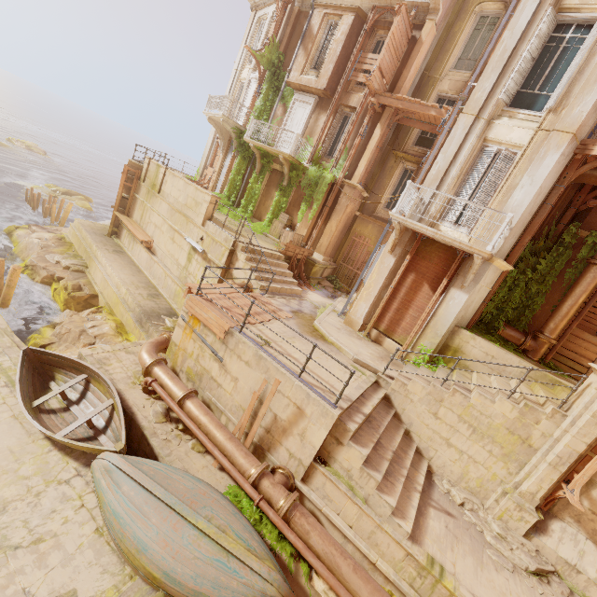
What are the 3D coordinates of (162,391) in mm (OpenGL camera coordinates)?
(-3602, -2463, -7922)

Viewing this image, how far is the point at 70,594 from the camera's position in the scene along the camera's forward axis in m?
4.99

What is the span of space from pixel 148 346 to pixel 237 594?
255 inches

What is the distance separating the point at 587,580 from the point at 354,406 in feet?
20.2

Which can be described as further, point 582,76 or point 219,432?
point 582,76

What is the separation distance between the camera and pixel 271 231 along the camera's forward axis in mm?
17938

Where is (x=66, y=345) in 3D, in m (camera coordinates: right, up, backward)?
(-9.69, -1.97, -12.48)

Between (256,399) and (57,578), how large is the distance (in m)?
4.50

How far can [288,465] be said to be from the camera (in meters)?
7.10

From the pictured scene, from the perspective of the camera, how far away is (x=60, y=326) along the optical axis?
13.1 m

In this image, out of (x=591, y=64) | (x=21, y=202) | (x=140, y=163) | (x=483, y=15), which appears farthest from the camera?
(x=21, y=202)

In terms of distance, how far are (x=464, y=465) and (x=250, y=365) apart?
248 inches

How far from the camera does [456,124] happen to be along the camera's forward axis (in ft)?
33.3

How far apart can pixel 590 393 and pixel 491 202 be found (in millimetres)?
6090

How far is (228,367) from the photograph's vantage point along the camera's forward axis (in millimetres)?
7980

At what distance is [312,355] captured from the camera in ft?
28.2

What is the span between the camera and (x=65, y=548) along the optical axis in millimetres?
5547

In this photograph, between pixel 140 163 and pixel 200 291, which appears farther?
pixel 140 163

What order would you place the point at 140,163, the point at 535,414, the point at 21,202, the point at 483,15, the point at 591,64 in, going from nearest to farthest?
the point at 535,414 < the point at 591,64 < the point at 483,15 < the point at 140,163 < the point at 21,202

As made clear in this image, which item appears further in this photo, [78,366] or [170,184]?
[170,184]

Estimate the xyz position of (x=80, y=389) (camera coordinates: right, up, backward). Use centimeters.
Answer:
(-665, -278, -912)

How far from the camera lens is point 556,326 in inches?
396

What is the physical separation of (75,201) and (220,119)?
2409 centimetres
